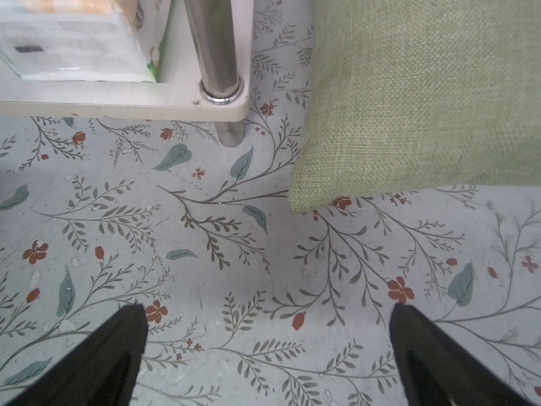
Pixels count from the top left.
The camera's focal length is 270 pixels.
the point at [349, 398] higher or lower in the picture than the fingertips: Lower.
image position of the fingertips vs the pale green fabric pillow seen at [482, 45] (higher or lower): Lower.
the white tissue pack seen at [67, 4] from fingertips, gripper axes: Left: 4 inches, up: 4 inches, forward: 4 inches.
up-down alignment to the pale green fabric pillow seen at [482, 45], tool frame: Up: 3 inches.
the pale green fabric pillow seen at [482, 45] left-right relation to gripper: Right.
